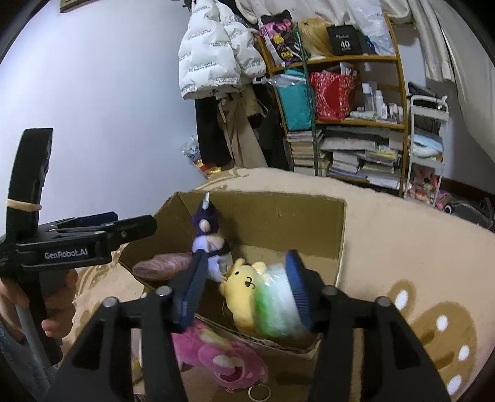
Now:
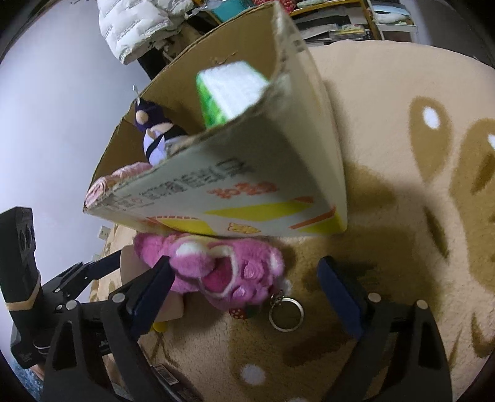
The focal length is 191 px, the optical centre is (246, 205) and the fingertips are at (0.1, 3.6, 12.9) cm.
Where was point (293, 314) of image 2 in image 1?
[264, 393]
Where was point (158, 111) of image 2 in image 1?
[216, 219]
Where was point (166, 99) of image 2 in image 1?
[224, 208]
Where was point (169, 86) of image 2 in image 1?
[231, 202]
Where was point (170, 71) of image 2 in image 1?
[238, 194]
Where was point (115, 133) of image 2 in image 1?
[166, 203]
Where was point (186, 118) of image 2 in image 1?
[229, 226]
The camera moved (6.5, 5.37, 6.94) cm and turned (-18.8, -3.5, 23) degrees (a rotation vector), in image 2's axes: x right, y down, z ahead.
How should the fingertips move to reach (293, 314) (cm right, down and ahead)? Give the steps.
In image 1: (264, 393)
Lens distortion: too large to triangulate
Depth ≈ 11.1 cm
Right of the camera ≈ 3.2 cm
Down from the camera ≈ 7.4 cm
From the fingertips = (right, down, depth) − fingertips = (3.2, 7.4, 11.1) − (0.1, 3.6, 12.9) = (3.1, 3.8, -1.8) cm
Between the fingers? no
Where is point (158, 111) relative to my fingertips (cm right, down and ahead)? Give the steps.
In image 1: (216, 219)
Lens distortion: too large to triangulate
Depth ≈ 17.2 cm
Right of the camera ≈ -9.5 cm
Down from the camera ≈ -10.1 cm
From the fingertips = (right, down, depth) − fingertips = (-9.5, -10.1, 17.2) − (0.1, 3.6, 12.9) = (-9.6, -13.7, 4.3) cm
Between the fingers? no
